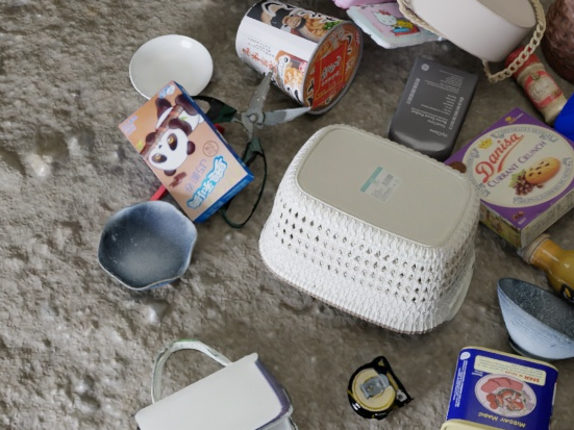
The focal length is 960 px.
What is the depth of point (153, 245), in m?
1.06
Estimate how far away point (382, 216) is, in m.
1.00
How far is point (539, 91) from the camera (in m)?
1.21
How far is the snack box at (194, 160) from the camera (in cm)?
113.0
